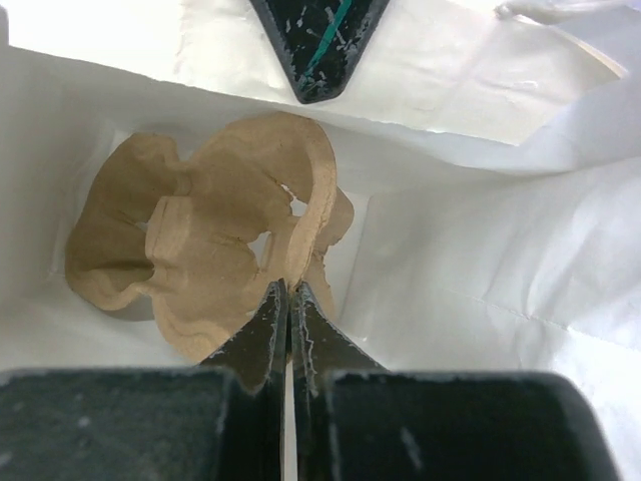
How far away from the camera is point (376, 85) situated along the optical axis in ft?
0.390

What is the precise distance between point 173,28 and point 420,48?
0.063 meters

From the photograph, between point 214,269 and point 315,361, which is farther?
point 214,269

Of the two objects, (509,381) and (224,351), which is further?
(224,351)

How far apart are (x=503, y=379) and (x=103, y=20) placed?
0.396ft

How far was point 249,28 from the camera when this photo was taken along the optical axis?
0.361 feet

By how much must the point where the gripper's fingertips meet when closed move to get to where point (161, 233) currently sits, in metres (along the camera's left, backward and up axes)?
(0.067, -0.057, 0.020)

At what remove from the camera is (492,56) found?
0.114m

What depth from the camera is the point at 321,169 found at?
0.490ft

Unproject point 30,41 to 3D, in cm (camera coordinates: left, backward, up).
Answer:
(7.6, -10.8, 5.2)

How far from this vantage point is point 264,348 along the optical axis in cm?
8.7

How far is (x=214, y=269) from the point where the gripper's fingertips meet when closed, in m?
0.073

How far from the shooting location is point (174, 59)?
113mm

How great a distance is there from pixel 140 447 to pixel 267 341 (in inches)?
2.44

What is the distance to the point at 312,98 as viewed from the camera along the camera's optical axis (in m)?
0.116

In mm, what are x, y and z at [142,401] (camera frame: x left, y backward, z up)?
(13, -32, -12)

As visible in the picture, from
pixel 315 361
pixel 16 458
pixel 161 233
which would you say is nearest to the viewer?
pixel 16 458

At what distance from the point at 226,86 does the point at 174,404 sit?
10.3cm

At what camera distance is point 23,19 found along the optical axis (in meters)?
0.105

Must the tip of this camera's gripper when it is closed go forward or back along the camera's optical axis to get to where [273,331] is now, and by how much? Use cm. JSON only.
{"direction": "back", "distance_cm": 5.2}

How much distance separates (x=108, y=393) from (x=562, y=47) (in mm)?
128

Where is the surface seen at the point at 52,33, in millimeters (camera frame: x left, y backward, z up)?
(69, -107, 53)

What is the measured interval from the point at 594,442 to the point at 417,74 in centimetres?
10.4

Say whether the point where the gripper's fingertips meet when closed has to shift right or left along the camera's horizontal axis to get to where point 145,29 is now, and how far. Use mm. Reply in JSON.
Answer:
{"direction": "left", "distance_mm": 35}

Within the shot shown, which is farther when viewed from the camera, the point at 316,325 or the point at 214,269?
the point at 214,269

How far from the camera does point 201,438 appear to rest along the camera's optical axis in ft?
0.100

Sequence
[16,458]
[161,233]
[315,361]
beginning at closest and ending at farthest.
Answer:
[16,458], [315,361], [161,233]
